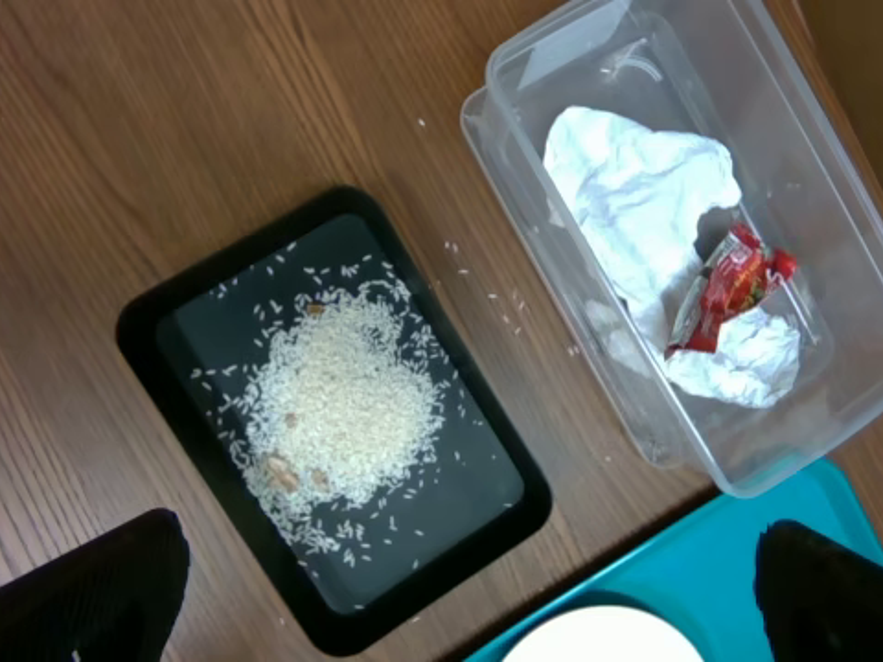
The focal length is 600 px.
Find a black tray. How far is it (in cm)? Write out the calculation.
Pixel: (188, 328)
Endpoints: (229, 246), (450, 589)
Size in the image = √((450 − 229)² + (589 − 246)²) = 408 px
True size ≈ 29.0 cm
Distance = focal length × true size / size in the image = 600 × 29.0 / 408 = 42.6 cm
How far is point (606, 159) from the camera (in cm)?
43.4
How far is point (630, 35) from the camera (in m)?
0.458
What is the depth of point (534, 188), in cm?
40.8
